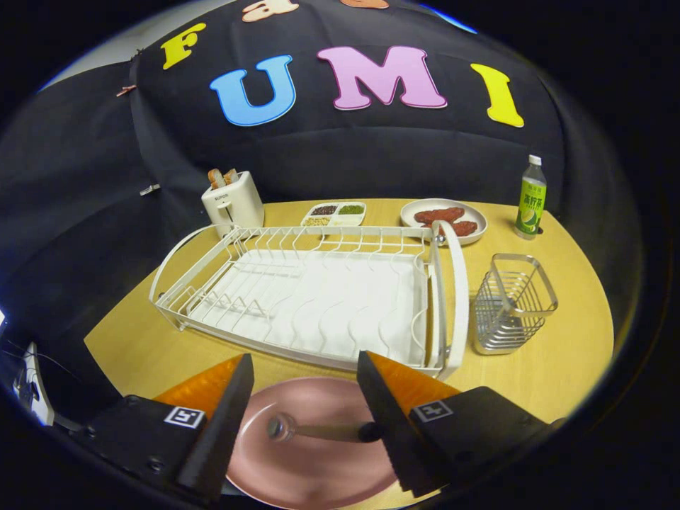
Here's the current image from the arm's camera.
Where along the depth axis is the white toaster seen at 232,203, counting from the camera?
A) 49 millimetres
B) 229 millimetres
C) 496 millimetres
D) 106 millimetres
C
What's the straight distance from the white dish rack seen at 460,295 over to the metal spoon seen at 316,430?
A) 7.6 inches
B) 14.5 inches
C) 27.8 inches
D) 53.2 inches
A
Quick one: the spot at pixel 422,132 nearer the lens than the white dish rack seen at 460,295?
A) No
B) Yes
A
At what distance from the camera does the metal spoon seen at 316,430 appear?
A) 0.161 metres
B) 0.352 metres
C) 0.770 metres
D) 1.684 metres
A
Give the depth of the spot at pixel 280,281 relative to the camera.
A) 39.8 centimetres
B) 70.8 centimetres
A
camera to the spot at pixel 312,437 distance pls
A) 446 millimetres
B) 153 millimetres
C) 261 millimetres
B
